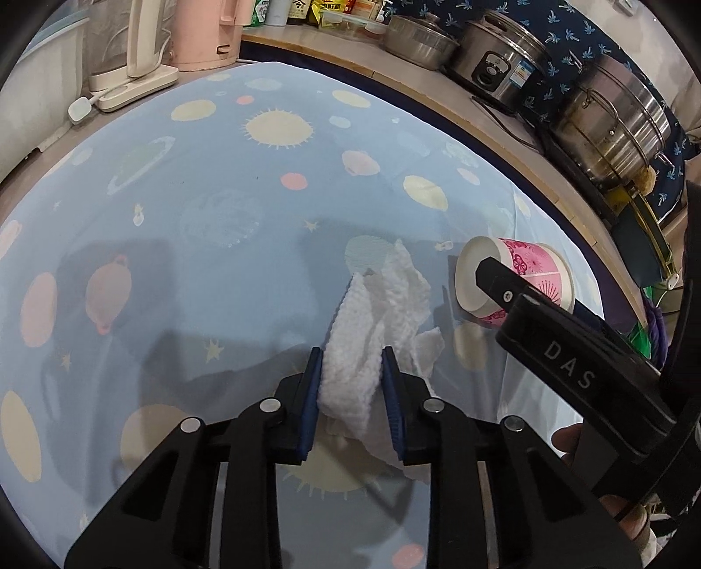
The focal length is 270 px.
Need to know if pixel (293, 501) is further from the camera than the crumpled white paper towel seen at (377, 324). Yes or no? no
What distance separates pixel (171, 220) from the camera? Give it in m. The depth is 0.133 m.
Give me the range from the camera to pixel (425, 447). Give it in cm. It's 6.1 cm away.
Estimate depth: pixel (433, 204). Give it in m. 0.219 m, roughly.
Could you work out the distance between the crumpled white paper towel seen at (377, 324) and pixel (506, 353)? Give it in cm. ~10.8 cm
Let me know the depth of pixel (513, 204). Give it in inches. Pixel (513, 204) sits about 10.9 in away.
